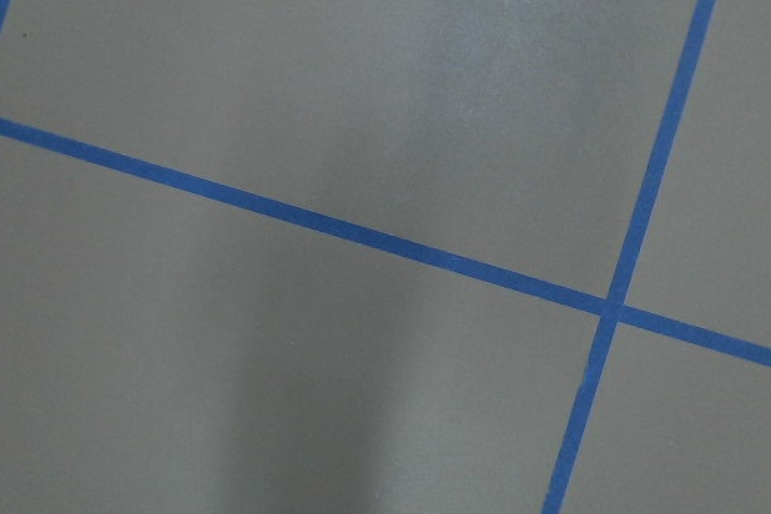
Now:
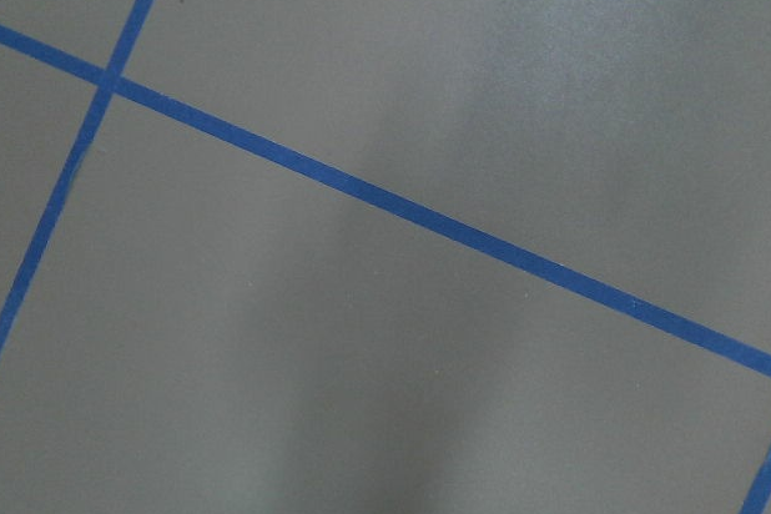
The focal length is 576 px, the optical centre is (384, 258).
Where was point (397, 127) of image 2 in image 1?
[234, 129]
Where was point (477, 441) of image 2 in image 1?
[337, 400]
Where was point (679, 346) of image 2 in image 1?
[500, 293]
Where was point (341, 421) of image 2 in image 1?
[214, 400]
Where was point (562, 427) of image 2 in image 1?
[409, 378]
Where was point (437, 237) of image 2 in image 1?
[280, 223]
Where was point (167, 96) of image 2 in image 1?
[21, 123]
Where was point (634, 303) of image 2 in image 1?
[457, 261]
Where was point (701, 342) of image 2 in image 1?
[518, 287]
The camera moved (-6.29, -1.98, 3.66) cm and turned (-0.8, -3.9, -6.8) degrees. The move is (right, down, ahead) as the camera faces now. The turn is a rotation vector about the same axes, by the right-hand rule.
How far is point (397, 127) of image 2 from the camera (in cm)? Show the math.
In image 1: (234, 129)
Lens distortion: small
Without the rotation = (234, 129) rotated by (0.8, 3.9, 6.8) degrees = (291, 108)
Disparity in x = 291 - 397 = -106 px
Pixels from centre = 291 - 384 = -93 px
Depth = (focal length * move right - pixels from centre * move ahead) / disparity = (576 * (-6.29) - (-93) * 3.66) / (-106) = (-3623.04 - (-340.38)) / (-106) = -3282.66 / (-106) = 31.0 cm
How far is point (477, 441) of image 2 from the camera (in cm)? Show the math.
In image 1: (337, 400)
Lens distortion: small
Without the rotation = (337, 400) rotated by (0.8, 3.9, 6.8) degrees = (360, 387)
Disparity in x = 360 - 477 = -117 px
Pixels from centre = 360 - 384 = -24 px
Depth = (focal length * move right - pixels from centre * move ahead) / disparity = (576 * (-6.29) - (-24) * 3.66) / (-117) = (-3623.04 - (-87.84)) / (-117) = -3535.2 / (-117) = 30.2 cm
